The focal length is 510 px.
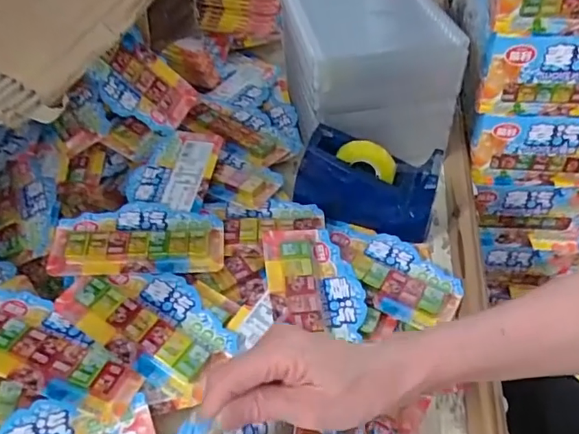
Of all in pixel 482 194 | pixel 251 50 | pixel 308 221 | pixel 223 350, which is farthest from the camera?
pixel 251 50

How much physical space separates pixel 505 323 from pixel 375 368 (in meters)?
0.090

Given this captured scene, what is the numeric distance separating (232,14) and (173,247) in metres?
0.302

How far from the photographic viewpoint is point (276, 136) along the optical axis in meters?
0.586

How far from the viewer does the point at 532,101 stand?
0.519 m

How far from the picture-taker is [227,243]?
0.472 meters

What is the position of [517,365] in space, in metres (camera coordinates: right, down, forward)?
(0.142, 0.092, 0.319)

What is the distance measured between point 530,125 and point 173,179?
1.230 feet

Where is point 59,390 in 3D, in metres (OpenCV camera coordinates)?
(-0.163, 0.123, 0.362)

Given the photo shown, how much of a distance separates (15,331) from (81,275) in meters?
0.066

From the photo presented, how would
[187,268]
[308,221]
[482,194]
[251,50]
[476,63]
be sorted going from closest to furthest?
[187,268] < [308,221] < [476,63] < [482,194] < [251,50]

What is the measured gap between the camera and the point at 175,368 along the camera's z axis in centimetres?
37.9

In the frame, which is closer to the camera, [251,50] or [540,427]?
[540,427]

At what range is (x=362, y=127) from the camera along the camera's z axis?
51.8 cm

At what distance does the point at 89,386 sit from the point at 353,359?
0.195 m

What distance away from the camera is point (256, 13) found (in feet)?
1.940

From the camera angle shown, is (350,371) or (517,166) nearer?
(350,371)

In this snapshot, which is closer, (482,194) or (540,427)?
(540,427)

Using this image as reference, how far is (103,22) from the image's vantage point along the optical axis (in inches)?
13.63

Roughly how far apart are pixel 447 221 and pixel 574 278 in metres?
0.200

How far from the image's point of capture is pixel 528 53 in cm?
48.4

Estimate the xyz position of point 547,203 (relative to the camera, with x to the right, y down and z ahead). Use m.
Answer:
(0.304, -0.016, 0.603)

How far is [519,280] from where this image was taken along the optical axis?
2.233ft
